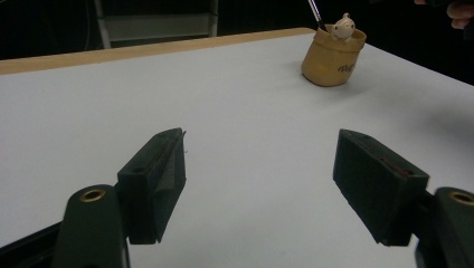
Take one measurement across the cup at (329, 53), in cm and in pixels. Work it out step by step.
True span ≈ 7.7 cm
Endpoints: (311, 45), (355, 65)
Span in the image = √((355 − 311)² + (65 − 45)²) = 48 px
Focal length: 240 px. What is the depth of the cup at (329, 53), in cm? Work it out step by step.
Distance = focal length × true span / span in the image = 240 × 7.7 / 48 = 38.5 cm
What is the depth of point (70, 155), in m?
0.22
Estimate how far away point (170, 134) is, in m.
0.09
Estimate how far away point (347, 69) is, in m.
0.38
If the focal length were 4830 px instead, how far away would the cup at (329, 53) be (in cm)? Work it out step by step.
Distance = focal length × true span / span in the image = 4830 × 7.7 / 48 = 774.8 cm
